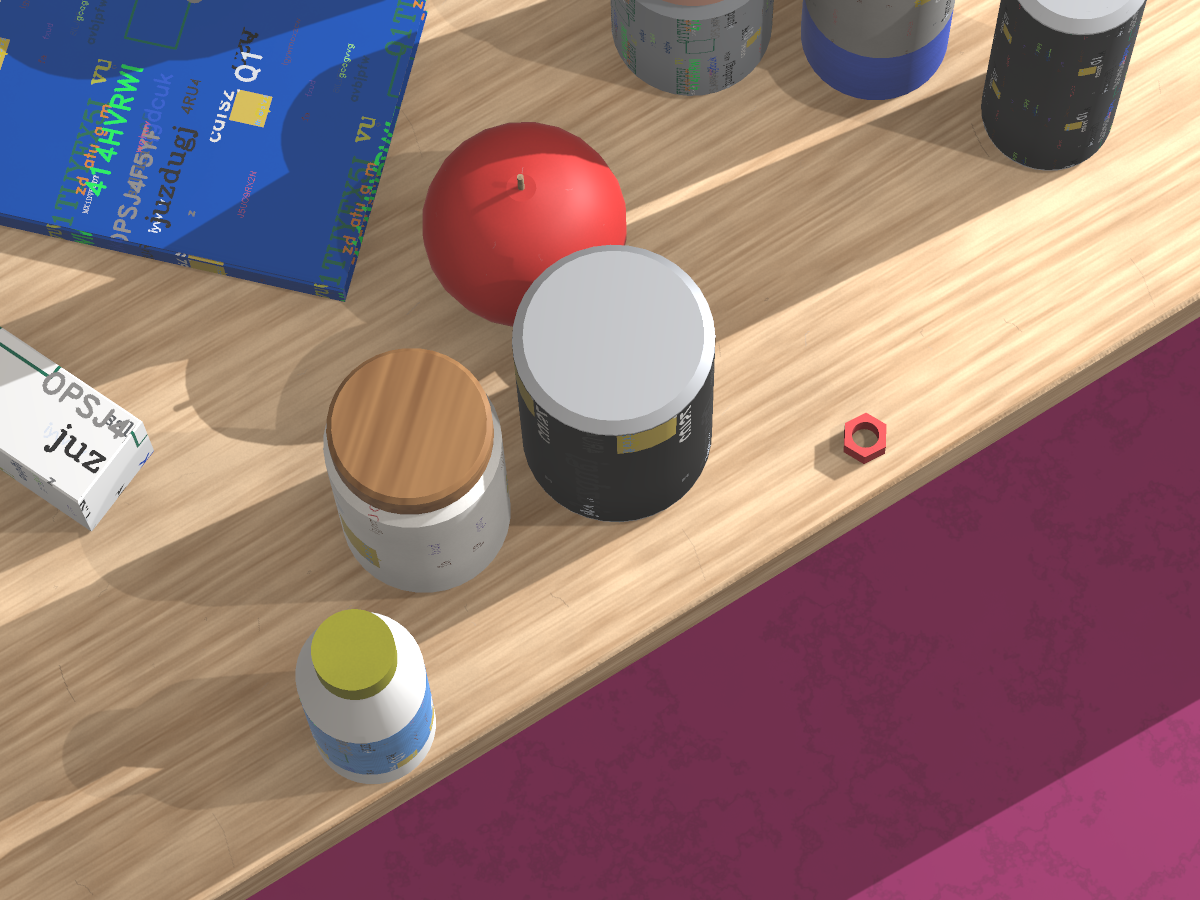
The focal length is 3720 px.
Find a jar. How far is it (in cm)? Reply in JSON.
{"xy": [417, 470], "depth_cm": 133.7}
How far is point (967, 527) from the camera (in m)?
2.408
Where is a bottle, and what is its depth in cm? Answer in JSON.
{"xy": [366, 696], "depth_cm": 132.5}
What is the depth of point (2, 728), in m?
1.419
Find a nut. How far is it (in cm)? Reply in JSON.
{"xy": [868, 425], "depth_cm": 144.8}
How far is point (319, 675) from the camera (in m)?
1.318
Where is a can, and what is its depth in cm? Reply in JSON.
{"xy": [615, 382], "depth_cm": 134.4}
